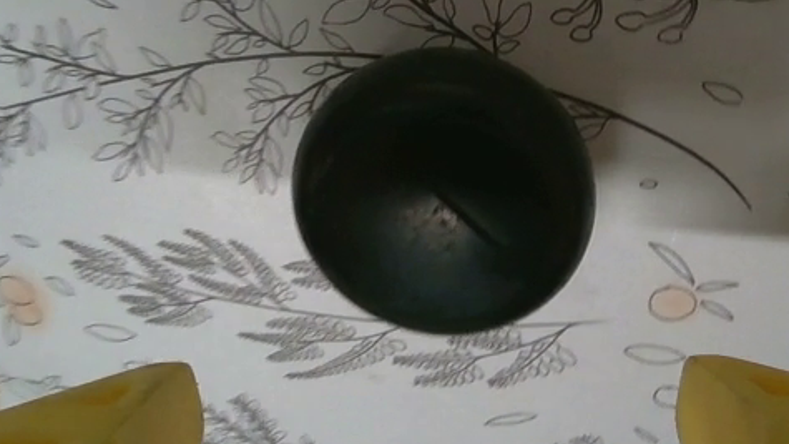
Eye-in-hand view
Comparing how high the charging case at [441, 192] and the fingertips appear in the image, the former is higher.
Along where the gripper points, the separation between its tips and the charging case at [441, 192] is 1.7 cm.
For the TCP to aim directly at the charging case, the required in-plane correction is 0.0 cm to the right and 2.3 cm up.
